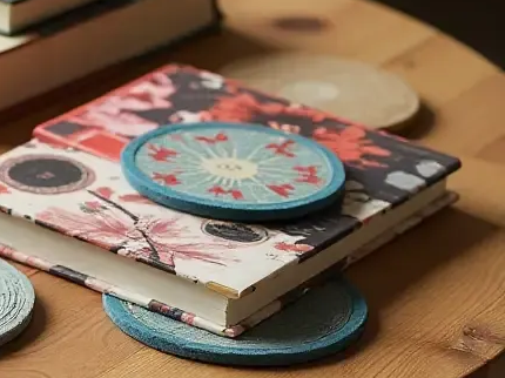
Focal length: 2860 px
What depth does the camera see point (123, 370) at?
Somewhere near 45.7 in.
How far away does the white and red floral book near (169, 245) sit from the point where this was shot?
It's 47.2 in away.
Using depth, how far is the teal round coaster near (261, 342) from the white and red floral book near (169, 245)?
2.4 in
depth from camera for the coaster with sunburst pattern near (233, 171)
About 49.4 in.
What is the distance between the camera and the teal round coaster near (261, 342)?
I'd estimate 46.0 in.
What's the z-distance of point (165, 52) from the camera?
The depth is 57.4 in.
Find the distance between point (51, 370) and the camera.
About 45.6 in.
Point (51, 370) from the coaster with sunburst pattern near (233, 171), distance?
Close to 6.0 in.
